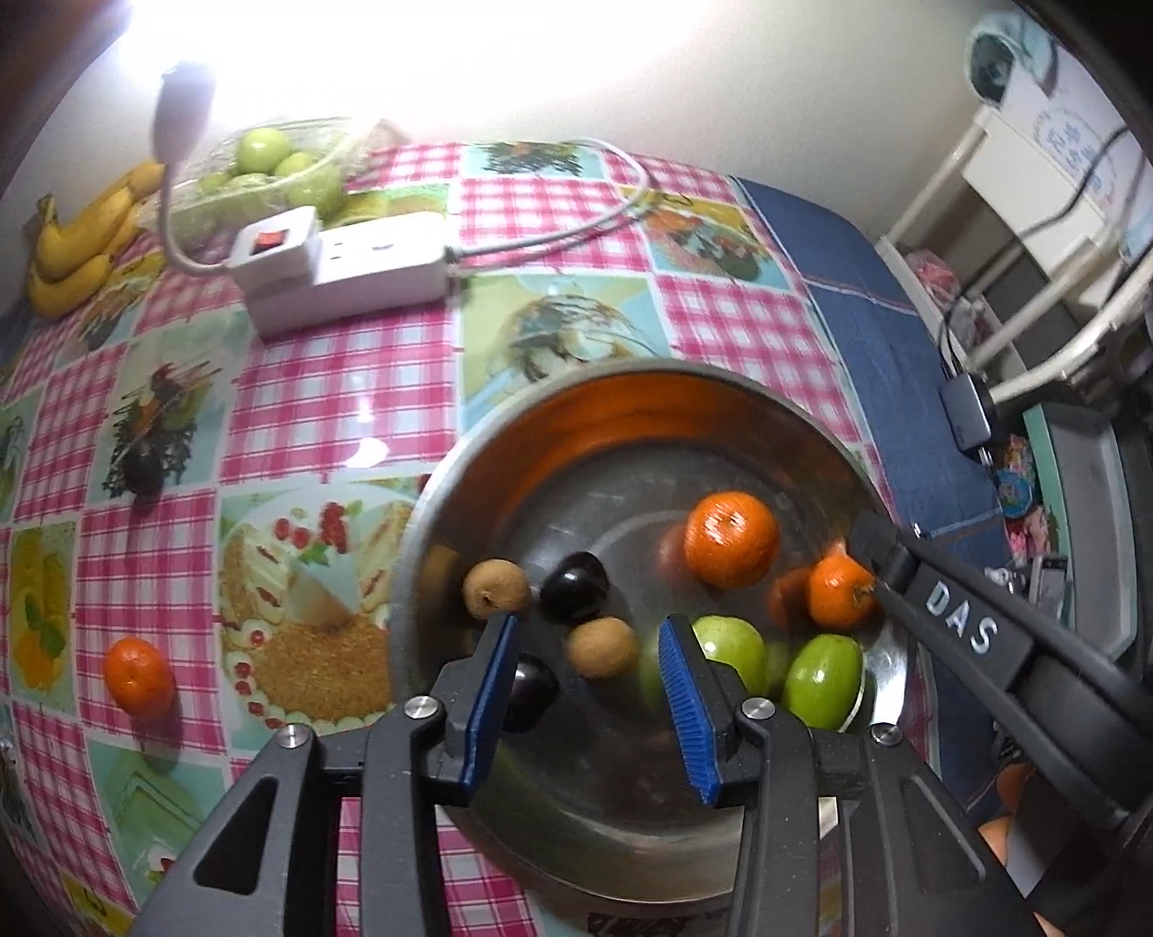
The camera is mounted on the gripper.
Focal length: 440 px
- Which direction word would guide someone correctly about where the dark fruit near 574,593 is relative to the white power strip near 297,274, right or left?
= right
- If this image were a map with north pointing up, which of the tangerine near 730,532 or the white power strip would lie further north?
= the white power strip
- If the tangerine near 730,532 stays put and the white power strip is nudged so they touch, which way is the white power strip nudged, right or left, as the camera sees it?
= right
- When handing tools across in bottom-to-top image order, which of the dark fruit near 574,593 or the white power strip passes over last?
= the white power strip
